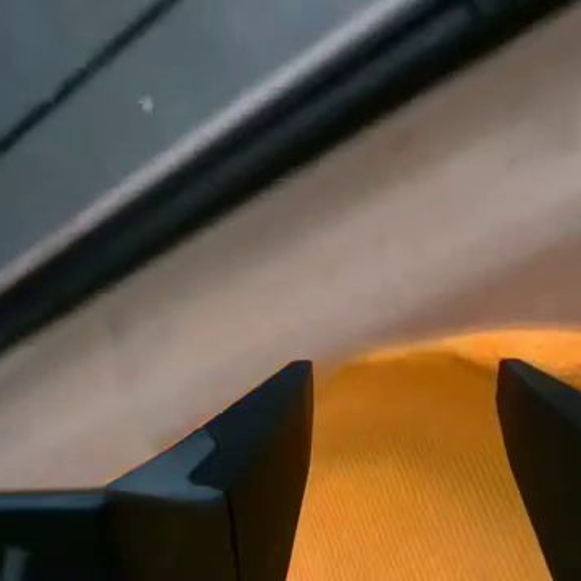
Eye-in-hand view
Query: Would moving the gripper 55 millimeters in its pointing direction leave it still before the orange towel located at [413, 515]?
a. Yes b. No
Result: b
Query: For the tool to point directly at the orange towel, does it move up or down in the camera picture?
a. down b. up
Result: a
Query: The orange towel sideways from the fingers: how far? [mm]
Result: right: 5 millimeters
